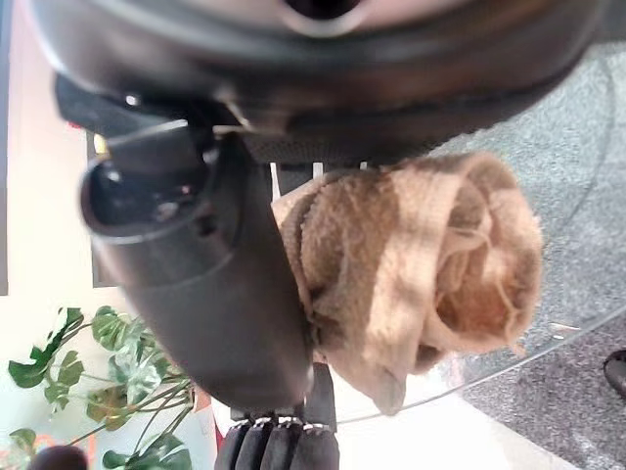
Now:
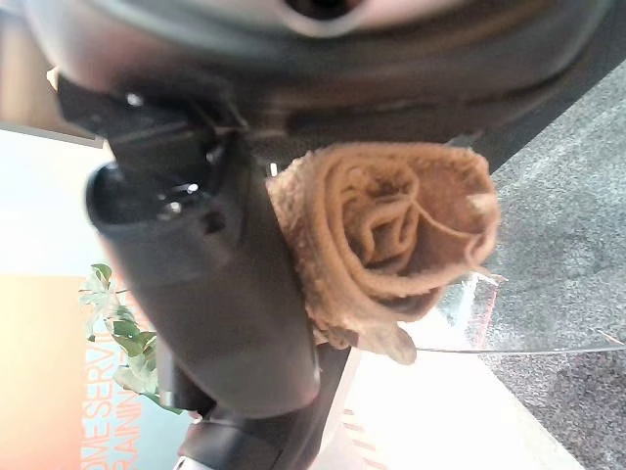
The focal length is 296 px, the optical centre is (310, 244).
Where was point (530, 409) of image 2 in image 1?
[513, 428]
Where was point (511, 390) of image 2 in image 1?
[489, 415]
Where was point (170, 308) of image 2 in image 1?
on the gripper
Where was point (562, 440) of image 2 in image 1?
[552, 448]
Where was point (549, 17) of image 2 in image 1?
on the gripper
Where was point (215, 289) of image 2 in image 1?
on the gripper
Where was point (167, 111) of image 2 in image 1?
on the gripper
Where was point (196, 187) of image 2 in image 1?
moved
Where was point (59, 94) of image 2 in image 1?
on the gripper
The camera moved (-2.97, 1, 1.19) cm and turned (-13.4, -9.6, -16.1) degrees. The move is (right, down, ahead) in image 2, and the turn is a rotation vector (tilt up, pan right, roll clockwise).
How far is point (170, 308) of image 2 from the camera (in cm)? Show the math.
Match in image 1: it moves with the camera, so can't triangulate
Estimated depth: about 6.1 cm
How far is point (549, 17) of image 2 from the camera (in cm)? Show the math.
Match in image 1: it moves with the camera, so can't triangulate
Estimated depth: about 4.0 cm
